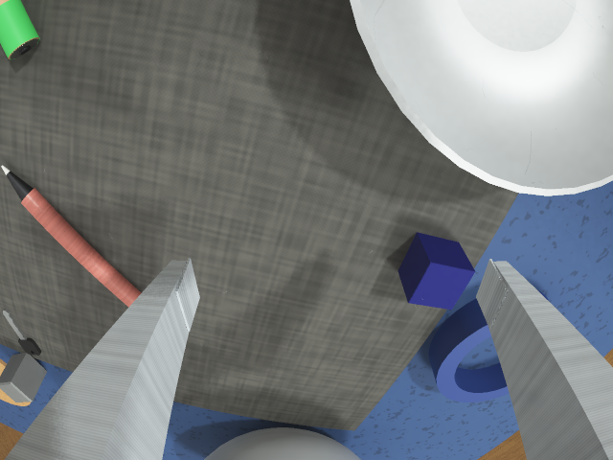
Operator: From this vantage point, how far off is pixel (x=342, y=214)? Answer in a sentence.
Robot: The z-distance from the camera to pixel (x=342, y=214) is 20 cm.
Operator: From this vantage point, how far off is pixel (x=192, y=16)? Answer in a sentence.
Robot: The z-distance from the camera to pixel (x=192, y=16) is 14 cm.
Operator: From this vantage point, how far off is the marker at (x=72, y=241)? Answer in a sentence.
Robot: The z-distance from the camera to the marker at (x=72, y=241) is 19 cm.
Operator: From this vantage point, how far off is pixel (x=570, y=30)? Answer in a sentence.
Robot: The z-distance from the camera to pixel (x=570, y=30) is 14 cm.
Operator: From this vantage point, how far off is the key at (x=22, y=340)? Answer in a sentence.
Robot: The z-distance from the camera to the key at (x=22, y=340) is 25 cm.
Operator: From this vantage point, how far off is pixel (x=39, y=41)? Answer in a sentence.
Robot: The z-distance from the camera to pixel (x=39, y=41) is 14 cm.
